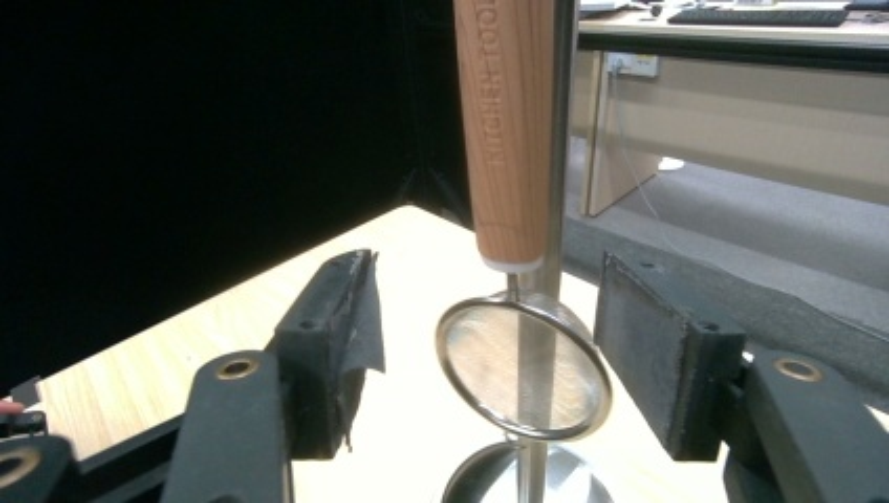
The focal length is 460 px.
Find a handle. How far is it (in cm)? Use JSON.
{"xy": [504, 26], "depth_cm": 10.3}
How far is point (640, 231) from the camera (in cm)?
189.3
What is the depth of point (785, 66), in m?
0.891
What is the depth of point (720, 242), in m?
1.789
